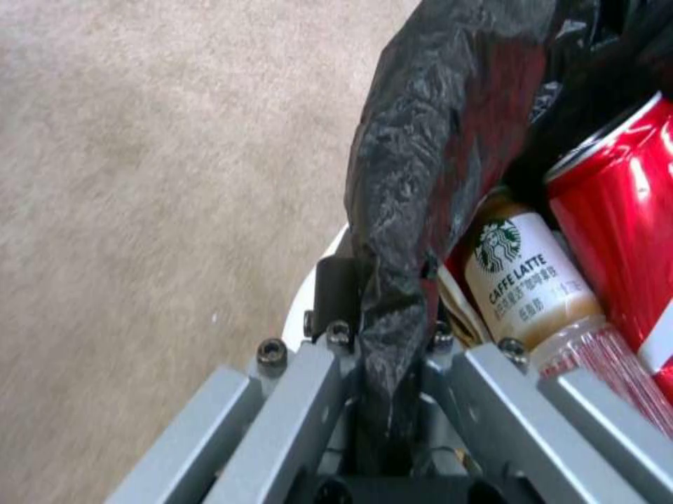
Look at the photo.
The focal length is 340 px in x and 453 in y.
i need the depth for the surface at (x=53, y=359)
14.9 inches
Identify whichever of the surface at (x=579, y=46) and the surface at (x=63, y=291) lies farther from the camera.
The surface at (x=63, y=291)
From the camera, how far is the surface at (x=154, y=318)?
16.9 inches
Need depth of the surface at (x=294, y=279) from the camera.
20.2 inches
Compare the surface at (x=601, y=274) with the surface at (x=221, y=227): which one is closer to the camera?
The surface at (x=601, y=274)
